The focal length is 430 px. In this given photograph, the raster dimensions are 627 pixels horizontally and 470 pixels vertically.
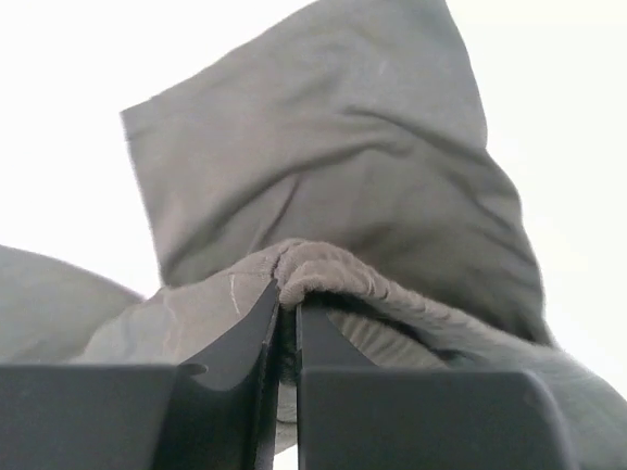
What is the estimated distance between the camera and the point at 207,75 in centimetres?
28.5

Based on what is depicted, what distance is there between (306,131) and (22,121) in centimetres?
22.5

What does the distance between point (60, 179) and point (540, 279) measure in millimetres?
355

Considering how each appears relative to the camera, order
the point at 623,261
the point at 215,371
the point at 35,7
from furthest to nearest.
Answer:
the point at 35,7, the point at 623,261, the point at 215,371

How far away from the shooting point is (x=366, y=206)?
0.275 meters

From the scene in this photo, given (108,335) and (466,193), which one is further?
(108,335)

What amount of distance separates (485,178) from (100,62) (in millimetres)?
272

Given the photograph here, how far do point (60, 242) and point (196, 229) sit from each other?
131mm

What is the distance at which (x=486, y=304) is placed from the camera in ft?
0.903

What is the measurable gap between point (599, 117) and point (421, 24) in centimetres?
11.6

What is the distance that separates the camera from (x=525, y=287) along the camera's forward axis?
27.3cm

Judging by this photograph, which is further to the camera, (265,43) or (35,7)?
(35,7)

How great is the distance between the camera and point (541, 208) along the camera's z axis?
0.262 m

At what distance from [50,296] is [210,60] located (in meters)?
0.241

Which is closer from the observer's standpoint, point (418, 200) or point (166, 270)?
point (418, 200)

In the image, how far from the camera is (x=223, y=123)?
0.288 meters

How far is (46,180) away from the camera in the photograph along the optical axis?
0.331 meters

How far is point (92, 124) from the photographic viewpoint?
1.018 feet

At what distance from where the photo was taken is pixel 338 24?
0.852 ft

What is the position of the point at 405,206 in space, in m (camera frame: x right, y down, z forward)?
(0.059, -0.018, 0.272)

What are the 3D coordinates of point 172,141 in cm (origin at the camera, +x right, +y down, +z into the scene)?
(-10.0, -6.6, 30.0)

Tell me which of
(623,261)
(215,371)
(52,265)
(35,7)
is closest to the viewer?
(215,371)

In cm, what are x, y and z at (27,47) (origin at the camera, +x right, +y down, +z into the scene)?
(-20.8, -13.7, 30.6)
